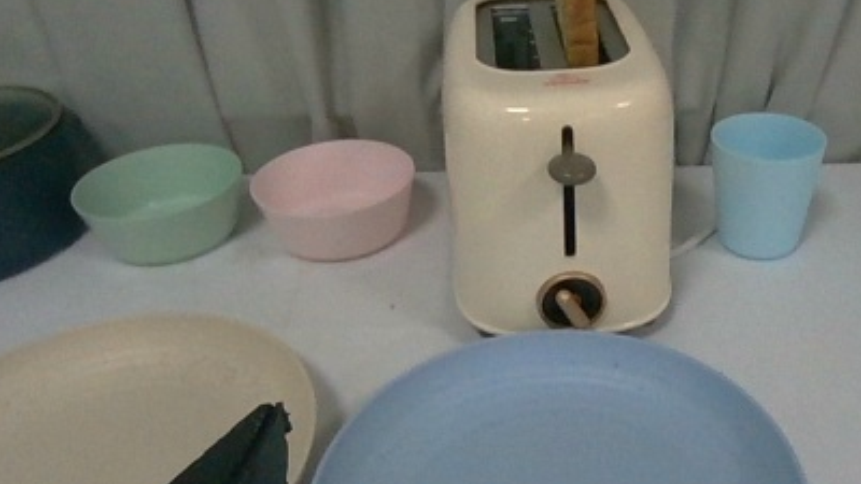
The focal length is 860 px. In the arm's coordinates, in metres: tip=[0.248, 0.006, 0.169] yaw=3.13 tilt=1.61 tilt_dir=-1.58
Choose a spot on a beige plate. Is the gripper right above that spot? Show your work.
Beige plate: pixel (39, 463)
Spot straight below the gripper: below the picture
Offset right in the picture ≈ -0.274 m
Offset up in the picture ≈ 0.252 m
Picture right, in the arm's axes = (cos(yaw), sin(yaw)) = (cos(3.13), sin(3.13)) = (-1.000, 0.012)
Picture up, in the arm's axes = (-sin(yaw), cos(yaw)) = (-0.012, -1.000)
Move = offset right × picture right + offset up × picture up = -0.274 × (-1.000, 0.012) + 0.252 × (-0.012, -1.000) = (0.271, -0.255) m
New position = tip + move = (0.248, 0.006) + (0.271, -0.255) = (0.519, -0.249) m
Distance to move = √(0.271² + (-0.255)²) = 0.372 m
Lined up (within 0.02 m)? 0.372 ≥ 0.02, so no
